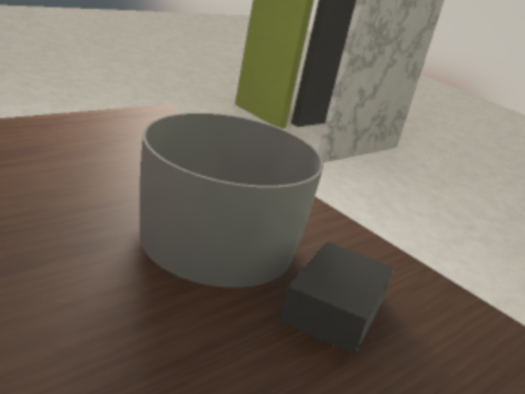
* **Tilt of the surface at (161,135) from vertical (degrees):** 1
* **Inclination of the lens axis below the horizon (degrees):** 26
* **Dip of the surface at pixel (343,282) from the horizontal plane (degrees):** 0
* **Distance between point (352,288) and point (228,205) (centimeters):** 16.3
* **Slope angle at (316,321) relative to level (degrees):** 90
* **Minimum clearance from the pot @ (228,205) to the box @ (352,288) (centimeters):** 2.8
